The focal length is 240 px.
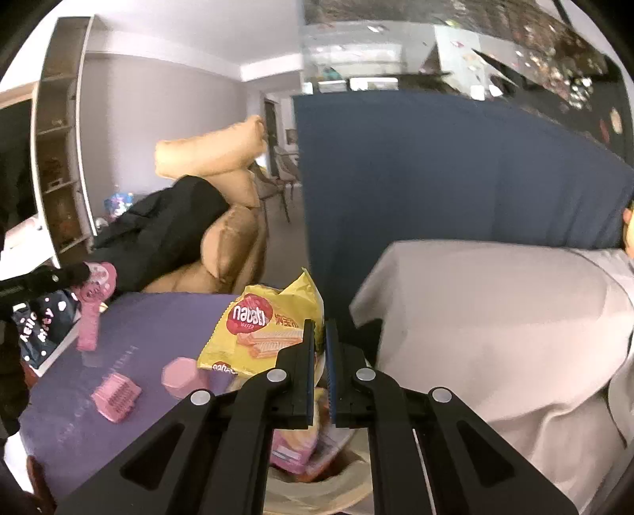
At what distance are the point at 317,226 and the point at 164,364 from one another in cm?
38.4

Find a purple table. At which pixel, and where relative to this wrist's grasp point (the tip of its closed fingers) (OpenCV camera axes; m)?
(166, 317), offset (-0.346, 0.078, 0.347)

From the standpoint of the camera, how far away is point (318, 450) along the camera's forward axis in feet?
0.780

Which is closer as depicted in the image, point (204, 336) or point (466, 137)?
point (466, 137)

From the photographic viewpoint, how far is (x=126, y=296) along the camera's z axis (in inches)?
22.90

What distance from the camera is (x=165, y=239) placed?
0.708 meters

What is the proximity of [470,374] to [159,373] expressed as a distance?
45.3cm

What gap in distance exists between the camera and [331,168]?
40.2cm

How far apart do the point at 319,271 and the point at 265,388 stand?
43.7 centimetres

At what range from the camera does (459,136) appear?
0.322 m

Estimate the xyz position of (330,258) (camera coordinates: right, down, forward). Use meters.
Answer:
(0.025, -0.016, 0.487)

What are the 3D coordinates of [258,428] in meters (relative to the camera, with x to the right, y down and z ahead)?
(-0.016, 0.043, 0.054)

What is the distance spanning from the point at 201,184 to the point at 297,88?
479.9 cm

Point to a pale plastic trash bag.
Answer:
(340,487)

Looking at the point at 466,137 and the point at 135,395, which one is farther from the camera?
the point at 466,137

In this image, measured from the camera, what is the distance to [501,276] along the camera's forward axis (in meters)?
0.252

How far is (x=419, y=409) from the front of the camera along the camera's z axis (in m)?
0.066

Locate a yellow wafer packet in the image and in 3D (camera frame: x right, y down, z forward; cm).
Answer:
(261, 329), at (-3.2, 3.6, 13.6)

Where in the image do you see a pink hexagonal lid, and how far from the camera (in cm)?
[180, 374], 28.4 cm

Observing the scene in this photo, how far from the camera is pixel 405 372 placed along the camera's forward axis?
21.7 cm

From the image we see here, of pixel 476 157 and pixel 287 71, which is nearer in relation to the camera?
pixel 476 157
